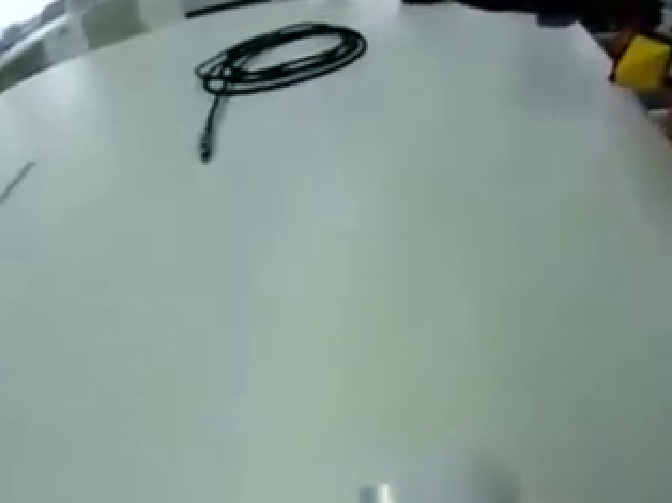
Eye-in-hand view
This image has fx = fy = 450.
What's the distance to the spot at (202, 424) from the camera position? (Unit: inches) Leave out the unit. 6.1
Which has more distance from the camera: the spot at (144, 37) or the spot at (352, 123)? spot at (144, 37)
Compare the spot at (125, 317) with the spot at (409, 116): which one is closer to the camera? spot at (125, 317)
